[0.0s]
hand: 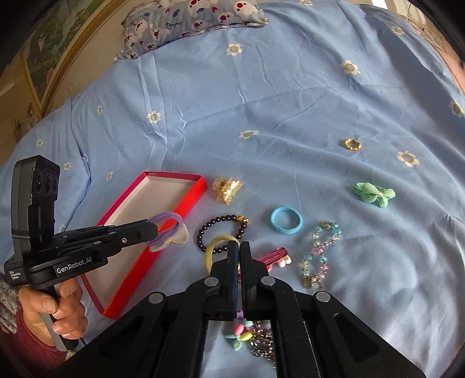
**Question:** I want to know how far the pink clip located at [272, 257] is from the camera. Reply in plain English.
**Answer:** It's about 17.6 centimeters away.

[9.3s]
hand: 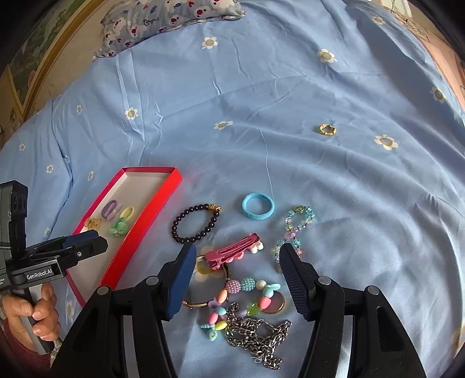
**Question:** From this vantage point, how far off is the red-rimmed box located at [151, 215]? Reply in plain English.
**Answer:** Close to 25.8 centimeters.

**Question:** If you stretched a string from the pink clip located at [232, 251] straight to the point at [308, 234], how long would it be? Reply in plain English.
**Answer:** Close to 7.9 centimeters.

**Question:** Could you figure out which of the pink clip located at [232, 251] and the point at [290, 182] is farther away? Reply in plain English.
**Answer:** The point at [290, 182] is more distant.

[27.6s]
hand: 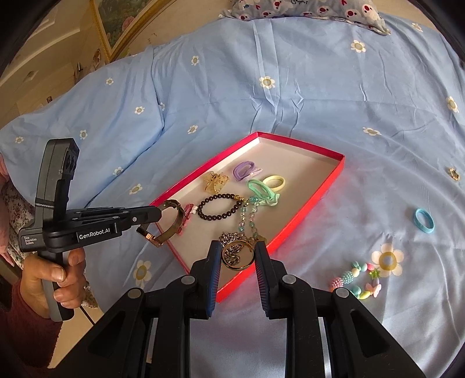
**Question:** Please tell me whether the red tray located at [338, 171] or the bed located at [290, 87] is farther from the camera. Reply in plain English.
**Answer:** The bed is farther.

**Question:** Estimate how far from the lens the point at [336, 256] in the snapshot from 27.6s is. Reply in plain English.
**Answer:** Looks like 16.7 centimeters.

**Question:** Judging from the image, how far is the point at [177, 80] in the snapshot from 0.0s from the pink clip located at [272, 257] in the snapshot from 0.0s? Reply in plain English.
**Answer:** Approximately 56.0 centimeters.

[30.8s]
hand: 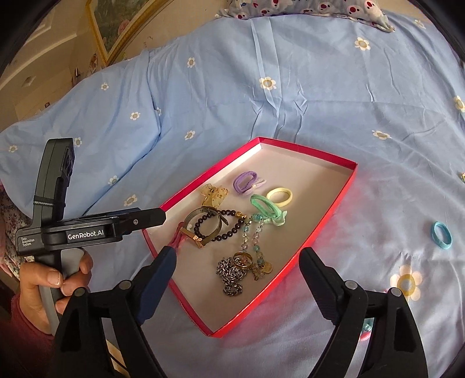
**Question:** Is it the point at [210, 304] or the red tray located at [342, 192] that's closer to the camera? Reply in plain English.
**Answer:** The point at [210, 304], it seems.

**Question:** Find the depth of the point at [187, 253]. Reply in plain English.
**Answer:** The camera is 22.6 centimeters from the point at [187, 253].

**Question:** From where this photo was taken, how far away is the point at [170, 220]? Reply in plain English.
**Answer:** Depth: 28.5 centimeters.

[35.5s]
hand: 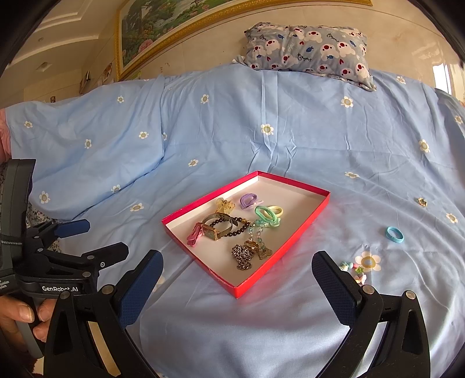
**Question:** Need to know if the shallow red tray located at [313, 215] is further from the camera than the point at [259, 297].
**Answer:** yes

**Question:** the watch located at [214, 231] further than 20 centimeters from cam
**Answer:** yes

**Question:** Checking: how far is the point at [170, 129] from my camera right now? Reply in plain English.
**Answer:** Roughly 81.7 centimeters from the viewpoint.

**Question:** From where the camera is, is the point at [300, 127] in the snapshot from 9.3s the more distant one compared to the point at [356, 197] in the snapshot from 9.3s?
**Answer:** yes

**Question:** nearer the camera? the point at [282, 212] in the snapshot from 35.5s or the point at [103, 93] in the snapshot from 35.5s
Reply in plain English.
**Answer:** Pretty sure it's the point at [282, 212] in the snapshot from 35.5s.

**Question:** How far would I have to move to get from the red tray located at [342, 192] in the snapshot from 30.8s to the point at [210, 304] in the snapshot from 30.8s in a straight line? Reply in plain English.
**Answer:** Close to 20.3 centimeters.

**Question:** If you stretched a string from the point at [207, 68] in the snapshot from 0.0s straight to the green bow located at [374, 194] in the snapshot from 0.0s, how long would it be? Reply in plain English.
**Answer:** It comes to 52.6 centimeters.

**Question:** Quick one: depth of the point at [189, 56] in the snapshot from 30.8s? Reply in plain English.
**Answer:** 49.9 centimeters.

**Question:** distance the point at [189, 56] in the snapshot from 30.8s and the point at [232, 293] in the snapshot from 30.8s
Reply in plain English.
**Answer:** Somewhere around 74.2 centimeters.

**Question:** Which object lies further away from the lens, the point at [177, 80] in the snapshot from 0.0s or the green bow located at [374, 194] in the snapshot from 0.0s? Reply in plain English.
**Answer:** That's the point at [177, 80] in the snapshot from 0.0s.

